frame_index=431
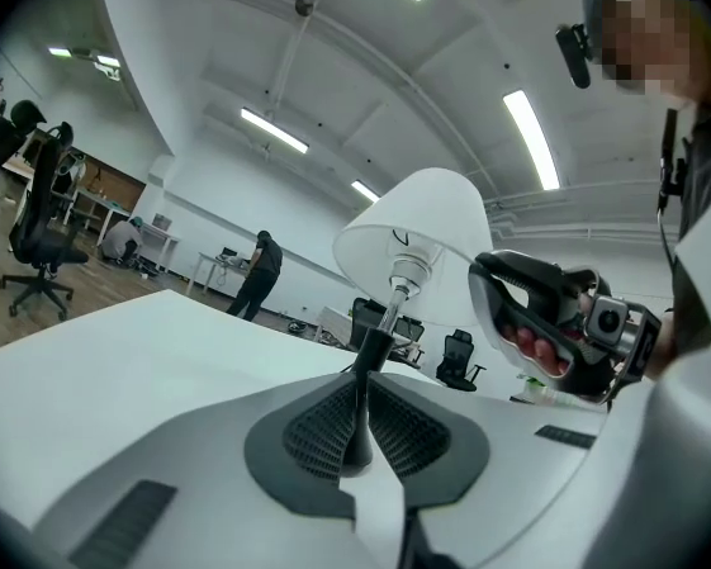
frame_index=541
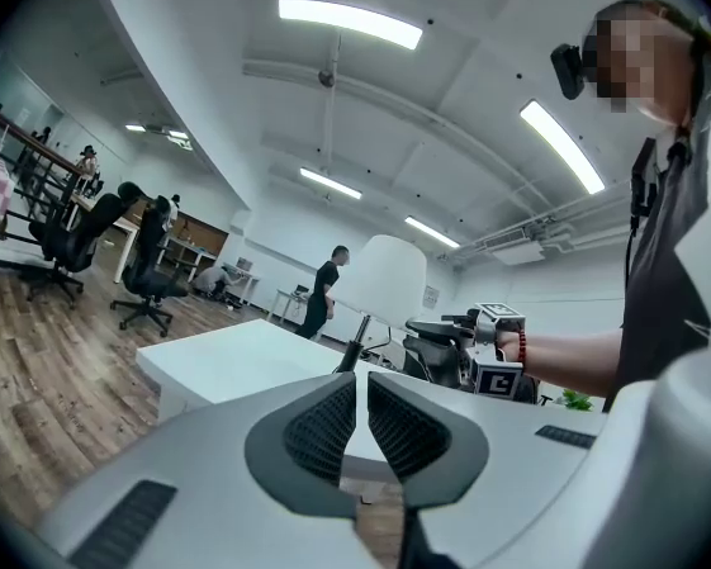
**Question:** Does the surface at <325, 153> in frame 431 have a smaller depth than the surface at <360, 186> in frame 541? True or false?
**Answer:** True.

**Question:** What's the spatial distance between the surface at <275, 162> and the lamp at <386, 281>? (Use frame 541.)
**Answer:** ~16.2 ft.

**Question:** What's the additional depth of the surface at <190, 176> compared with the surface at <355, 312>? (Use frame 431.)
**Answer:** ~3.9 ft.

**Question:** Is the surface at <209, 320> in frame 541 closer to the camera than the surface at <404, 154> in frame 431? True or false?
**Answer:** True.

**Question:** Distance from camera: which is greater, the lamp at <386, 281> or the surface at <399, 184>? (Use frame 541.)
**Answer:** The surface at <399, 184>.

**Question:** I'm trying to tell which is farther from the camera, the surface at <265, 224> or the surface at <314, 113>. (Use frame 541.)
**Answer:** The surface at <265, 224>.

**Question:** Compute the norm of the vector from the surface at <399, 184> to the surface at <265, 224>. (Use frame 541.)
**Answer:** ~10.9 ft.

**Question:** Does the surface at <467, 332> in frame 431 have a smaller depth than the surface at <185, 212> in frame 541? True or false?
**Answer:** True.

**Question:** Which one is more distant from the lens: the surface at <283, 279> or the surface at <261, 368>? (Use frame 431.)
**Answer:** The surface at <283, 279>.

